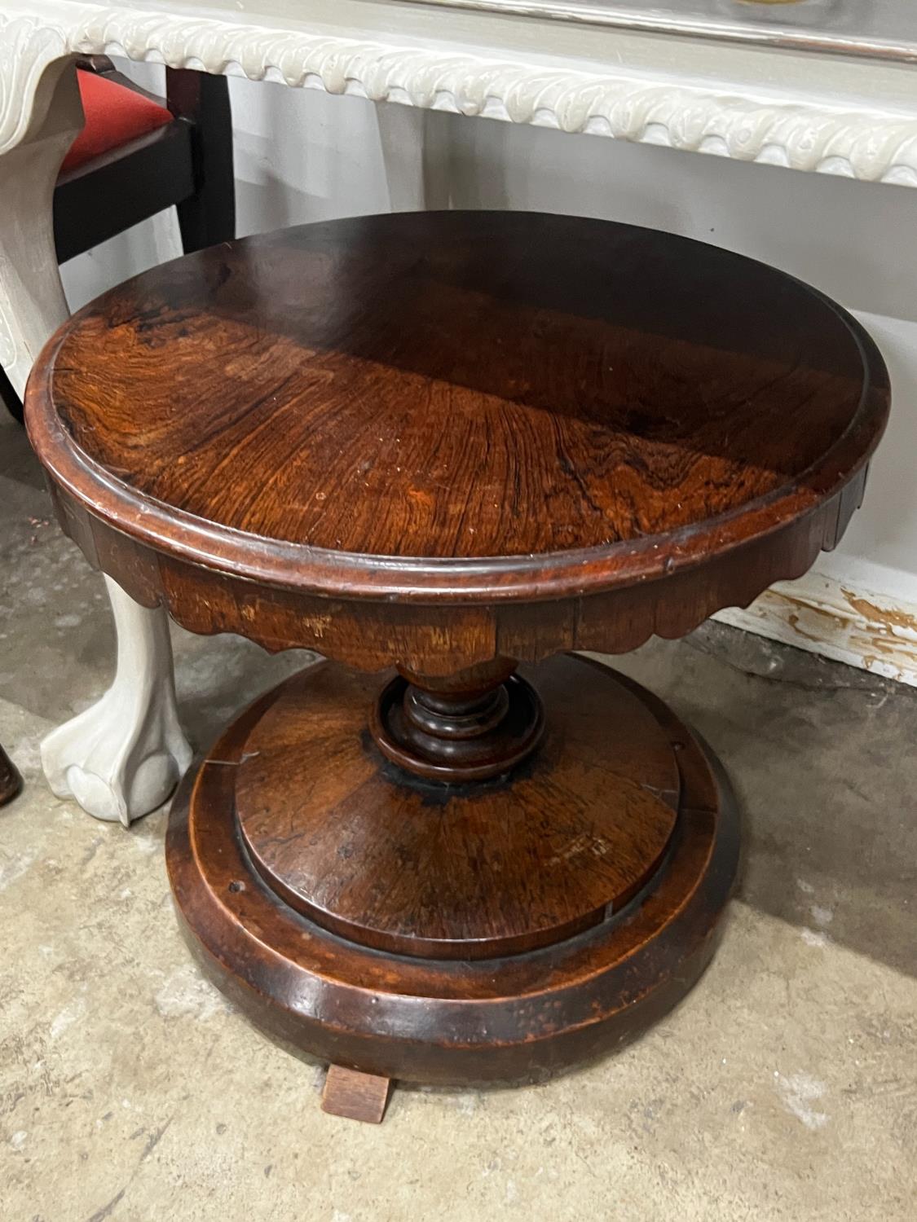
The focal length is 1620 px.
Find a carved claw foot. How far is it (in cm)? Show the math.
Location: (125, 727)
Edge pixels: (103, 818), (152, 610)
Size in the image = sqrt((152 - 103)^2 + (818 - 610)^2) = 214 px
Physical size ≈ 20.4 cm
Depth = focal length * physical size / size in the image = 1620 * 20.4 / 214 = 154.4 cm
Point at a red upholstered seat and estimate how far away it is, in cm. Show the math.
Location: (110, 119)
Edge pixels: (61, 166), (143, 97)
Size in the image = sqrt((143 - 61)^2 + (166 - 97)^2) = 107 px
Physical size ≈ 10.7 cm
Depth = focal length * physical size / size in the image = 1620 * 10.7 / 107 = 162.0 cm
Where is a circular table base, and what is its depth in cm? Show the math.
Location: (451, 989)
Edge pixels: (178, 896), (730, 881)
Size in the image = sqrt((730 - 178)^2 + (896 - 881)^2) = 552 px
Physical size ≈ 46.9 cm
Depth = focal length * physical size / size in the image = 1620 * 46.9 / 552 = 137.6 cm
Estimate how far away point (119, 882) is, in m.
1.519
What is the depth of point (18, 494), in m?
2.045
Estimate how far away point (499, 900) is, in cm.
135.5
